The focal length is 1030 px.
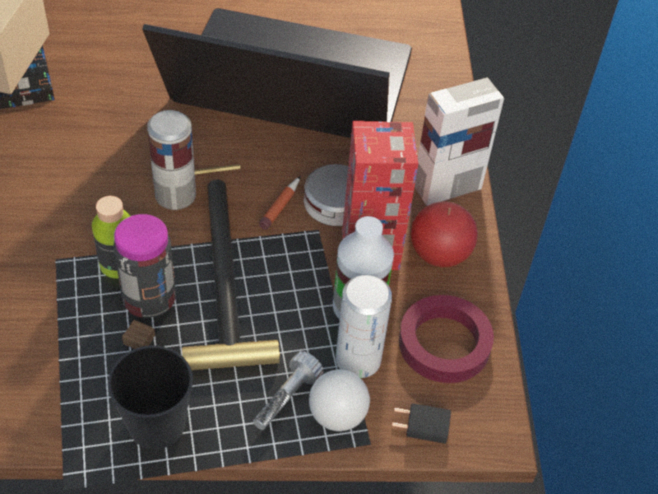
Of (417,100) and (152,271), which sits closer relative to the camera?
(152,271)

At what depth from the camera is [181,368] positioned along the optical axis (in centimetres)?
109.8

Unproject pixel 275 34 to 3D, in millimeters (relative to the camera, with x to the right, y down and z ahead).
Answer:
(-81, -322, 1559)

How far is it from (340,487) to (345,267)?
1.002 m

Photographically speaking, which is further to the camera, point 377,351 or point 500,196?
point 500,196

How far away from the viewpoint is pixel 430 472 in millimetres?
1127

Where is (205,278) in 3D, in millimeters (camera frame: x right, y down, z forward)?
(-153, 39, 1272)

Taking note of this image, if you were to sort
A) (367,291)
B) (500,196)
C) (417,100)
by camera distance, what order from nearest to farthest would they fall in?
1. (367,291)
2. (417,100)
3. (500,196)

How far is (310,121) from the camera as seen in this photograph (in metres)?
1.422

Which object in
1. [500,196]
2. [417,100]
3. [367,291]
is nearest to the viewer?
[367,291]

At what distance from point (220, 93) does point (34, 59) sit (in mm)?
292

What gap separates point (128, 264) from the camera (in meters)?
1.148

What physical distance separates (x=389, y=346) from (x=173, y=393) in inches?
10.36

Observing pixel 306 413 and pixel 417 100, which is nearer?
pixel 306 413

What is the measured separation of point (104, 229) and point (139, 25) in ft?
1.604

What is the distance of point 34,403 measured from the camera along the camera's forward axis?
1149 mm

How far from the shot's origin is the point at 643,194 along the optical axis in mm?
1555

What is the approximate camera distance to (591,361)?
1790 millimetres

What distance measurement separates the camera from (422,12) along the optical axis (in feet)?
5.355

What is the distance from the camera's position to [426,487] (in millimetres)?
2067

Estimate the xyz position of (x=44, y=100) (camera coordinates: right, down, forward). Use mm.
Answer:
(-404, -207, 1455)

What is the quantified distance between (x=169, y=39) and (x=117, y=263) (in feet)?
1.007

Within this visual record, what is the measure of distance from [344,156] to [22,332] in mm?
492
